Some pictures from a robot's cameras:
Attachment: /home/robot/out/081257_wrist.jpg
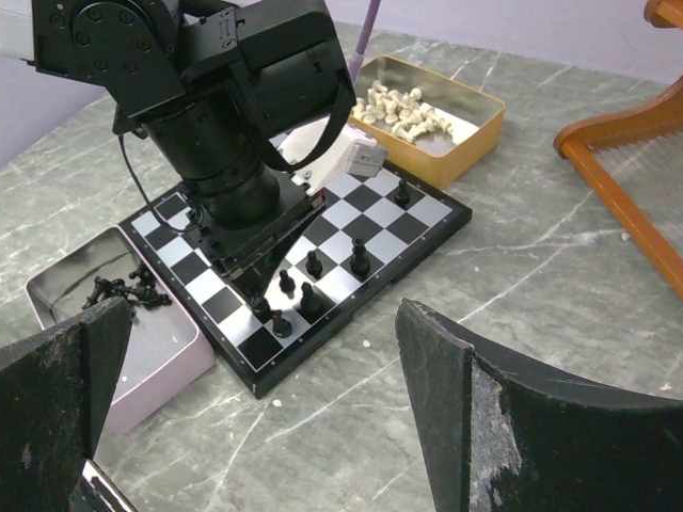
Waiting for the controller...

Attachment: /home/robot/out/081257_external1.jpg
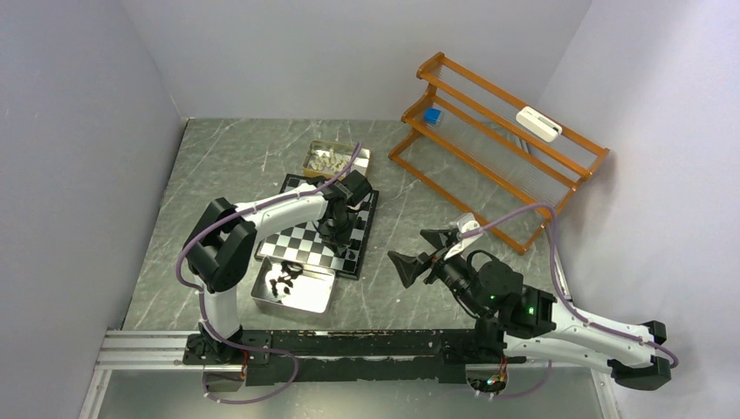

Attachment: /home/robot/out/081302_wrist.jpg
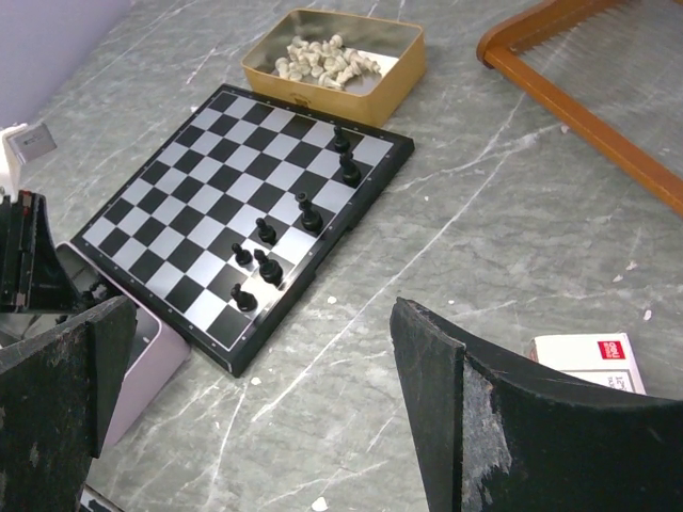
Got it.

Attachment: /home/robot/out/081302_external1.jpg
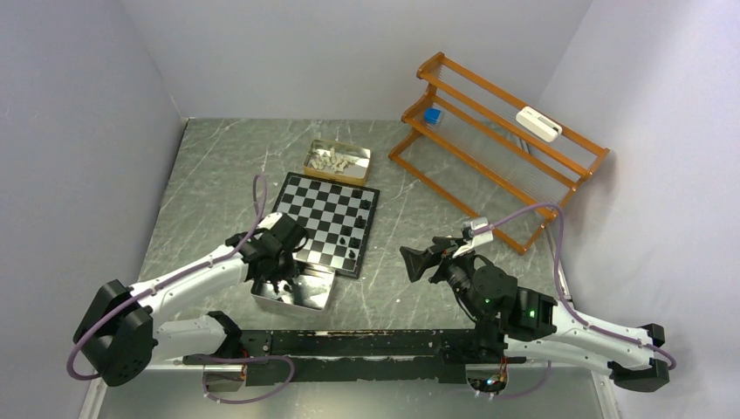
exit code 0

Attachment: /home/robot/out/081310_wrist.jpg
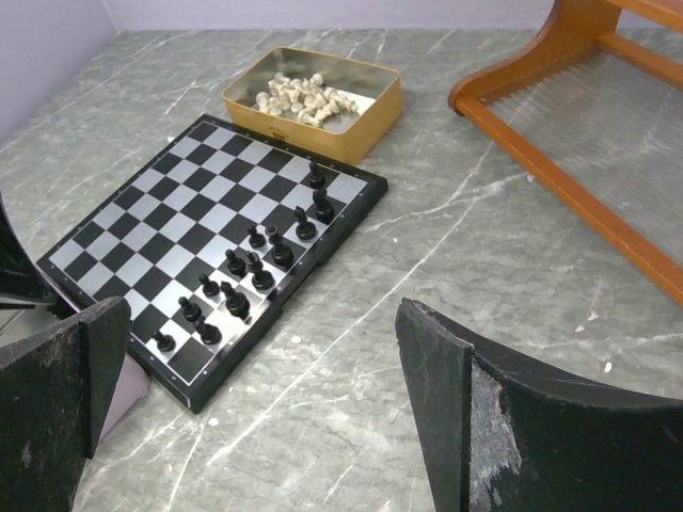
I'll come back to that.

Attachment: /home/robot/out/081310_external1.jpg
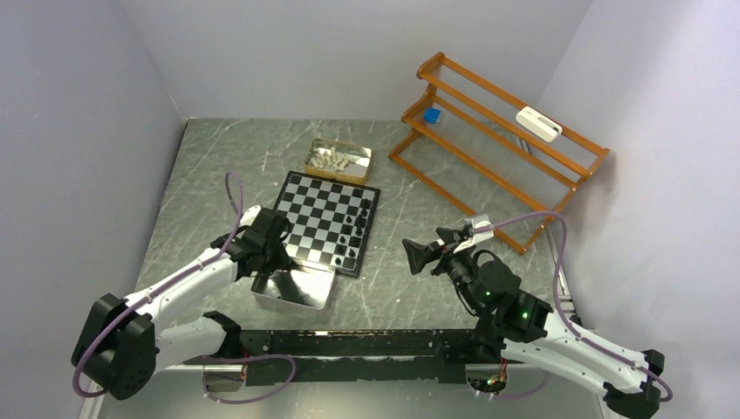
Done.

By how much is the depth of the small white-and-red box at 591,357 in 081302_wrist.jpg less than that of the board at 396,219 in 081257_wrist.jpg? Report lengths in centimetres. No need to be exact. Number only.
19
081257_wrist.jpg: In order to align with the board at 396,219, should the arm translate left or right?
right
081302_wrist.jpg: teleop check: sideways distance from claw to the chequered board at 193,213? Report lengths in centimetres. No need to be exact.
left: 9
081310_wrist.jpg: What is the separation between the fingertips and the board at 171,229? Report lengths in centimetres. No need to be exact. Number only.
36
